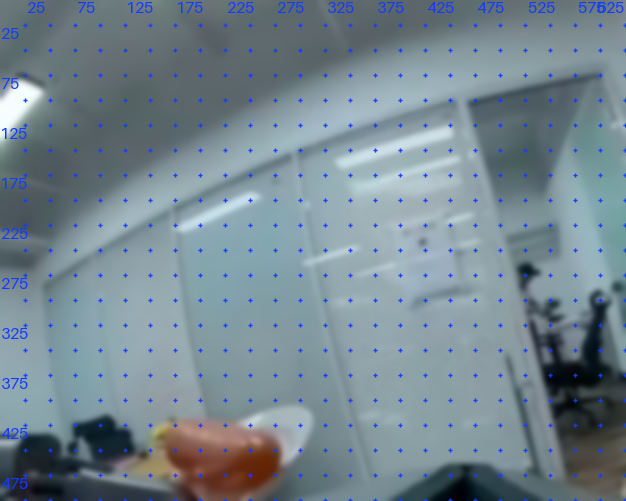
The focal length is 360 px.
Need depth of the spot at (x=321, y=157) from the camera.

~7.1 feet

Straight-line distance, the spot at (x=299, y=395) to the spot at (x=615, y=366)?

~8.9 feet

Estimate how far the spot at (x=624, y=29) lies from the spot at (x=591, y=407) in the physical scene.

~8.6 feet

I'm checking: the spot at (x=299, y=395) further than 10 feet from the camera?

No

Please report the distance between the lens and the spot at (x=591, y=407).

~6.4 feet

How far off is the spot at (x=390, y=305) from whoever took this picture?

~6.0 feet

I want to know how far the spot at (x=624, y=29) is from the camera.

~4.4 feet

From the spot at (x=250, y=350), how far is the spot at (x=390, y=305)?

~2.9 feet

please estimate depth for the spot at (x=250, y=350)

~7.1 feet

